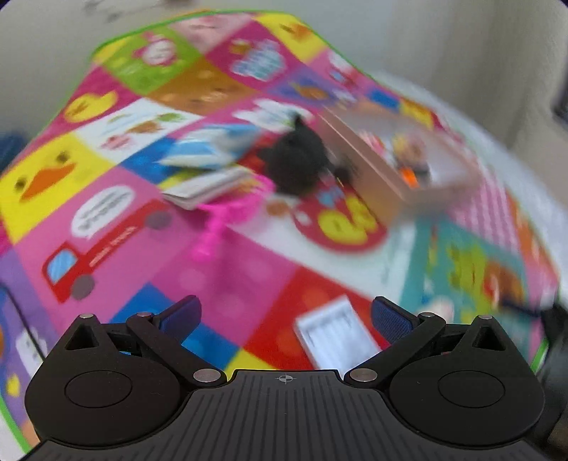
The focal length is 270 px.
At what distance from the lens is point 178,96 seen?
0.50m

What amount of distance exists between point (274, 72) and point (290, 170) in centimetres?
47.8

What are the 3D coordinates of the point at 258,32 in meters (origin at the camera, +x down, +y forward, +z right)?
(-0.554, 0.570, -0.071)

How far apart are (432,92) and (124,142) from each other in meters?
1.66

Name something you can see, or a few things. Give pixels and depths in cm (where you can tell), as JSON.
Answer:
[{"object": "charger", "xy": [333, 335], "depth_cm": 19.6}, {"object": "booklet", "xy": [209, 184], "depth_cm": 24.7}, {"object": "pink basket", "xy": [231, 212]}]

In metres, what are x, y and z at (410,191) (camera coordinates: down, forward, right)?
(-0.046, 0.257, 0.133)

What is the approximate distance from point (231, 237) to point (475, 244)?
31.9 centimetres

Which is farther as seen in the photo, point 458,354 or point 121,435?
point 458,354

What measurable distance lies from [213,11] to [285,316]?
2.529ft

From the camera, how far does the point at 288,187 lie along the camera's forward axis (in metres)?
0.31

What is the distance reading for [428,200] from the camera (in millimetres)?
281

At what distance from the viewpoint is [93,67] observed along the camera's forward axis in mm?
443

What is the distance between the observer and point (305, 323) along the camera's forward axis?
0.20 metres

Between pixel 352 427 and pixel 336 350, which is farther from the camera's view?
pixel 336 350

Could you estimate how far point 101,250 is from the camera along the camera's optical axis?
0.22m

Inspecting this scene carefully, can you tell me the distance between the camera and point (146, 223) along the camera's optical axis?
24.9 cm

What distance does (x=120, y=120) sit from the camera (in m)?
0.41

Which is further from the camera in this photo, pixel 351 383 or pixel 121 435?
pixel 351 383
